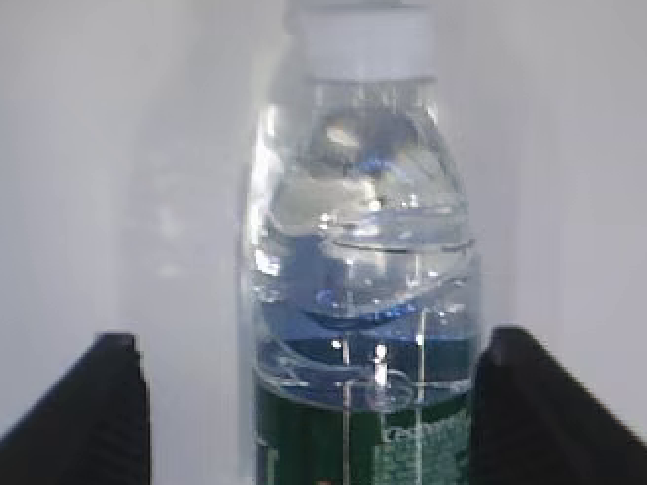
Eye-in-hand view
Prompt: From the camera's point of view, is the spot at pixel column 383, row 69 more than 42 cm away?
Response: No

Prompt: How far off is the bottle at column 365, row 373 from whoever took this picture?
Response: ~23.7 cm

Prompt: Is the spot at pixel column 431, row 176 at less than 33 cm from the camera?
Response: Yes

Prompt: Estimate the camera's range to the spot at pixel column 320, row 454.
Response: ~24.1 cm

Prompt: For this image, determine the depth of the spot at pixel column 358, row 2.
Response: ~26.5 cm

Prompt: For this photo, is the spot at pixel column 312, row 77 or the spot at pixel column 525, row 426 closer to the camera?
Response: The spot at pixel column 525, row 426

